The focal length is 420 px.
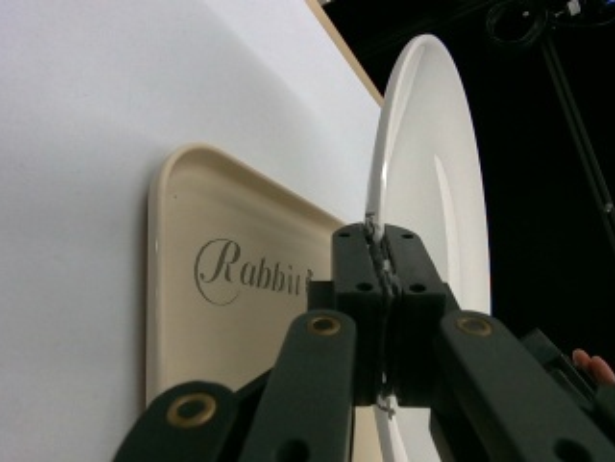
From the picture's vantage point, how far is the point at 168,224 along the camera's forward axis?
0.562 feet

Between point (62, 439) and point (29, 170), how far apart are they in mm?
78

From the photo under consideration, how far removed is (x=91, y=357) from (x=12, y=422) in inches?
0.99

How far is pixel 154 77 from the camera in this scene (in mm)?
189

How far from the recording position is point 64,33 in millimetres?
153

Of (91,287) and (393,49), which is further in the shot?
(393,49)

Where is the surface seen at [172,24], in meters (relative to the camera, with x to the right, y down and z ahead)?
(-0.066, -0.102, 0.210)

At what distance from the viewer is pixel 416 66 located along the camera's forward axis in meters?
0.189

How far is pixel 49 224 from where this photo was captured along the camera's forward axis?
0.131 m

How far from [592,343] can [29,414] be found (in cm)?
132.8

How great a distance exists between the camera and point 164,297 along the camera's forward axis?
0.488 ft

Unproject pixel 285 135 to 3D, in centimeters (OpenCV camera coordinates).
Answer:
(-1.5, -6.6, 29.3)

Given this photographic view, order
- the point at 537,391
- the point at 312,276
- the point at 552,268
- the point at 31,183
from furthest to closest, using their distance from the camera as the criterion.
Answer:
the point at 552,268 > the point at 312,276 > the point at 31,183 > the point at 537,391

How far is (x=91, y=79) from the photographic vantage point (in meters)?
0.158

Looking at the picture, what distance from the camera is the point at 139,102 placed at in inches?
6.98

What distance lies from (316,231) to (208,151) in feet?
0.384

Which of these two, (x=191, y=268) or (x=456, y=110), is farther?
(x=456, y=110)

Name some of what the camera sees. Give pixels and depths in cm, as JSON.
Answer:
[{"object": "beige tray", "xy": [220, 239], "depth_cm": 19.8}]
